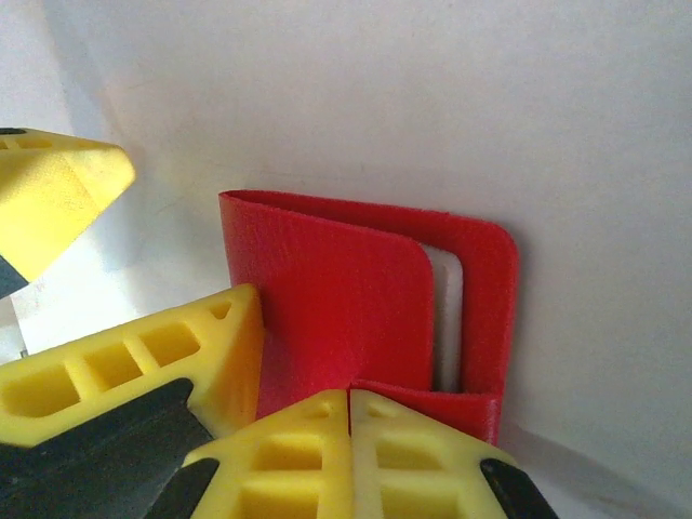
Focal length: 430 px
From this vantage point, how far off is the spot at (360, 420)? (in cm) The spot at (360, 420) sits about 7.6 centimetres away.
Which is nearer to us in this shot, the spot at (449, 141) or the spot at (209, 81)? The spot at (449, 141) is nearer.
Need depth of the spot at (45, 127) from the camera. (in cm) About 24.8 centimetres from the camera.
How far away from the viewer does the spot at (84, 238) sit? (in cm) It's about 25.3 centimetres away.
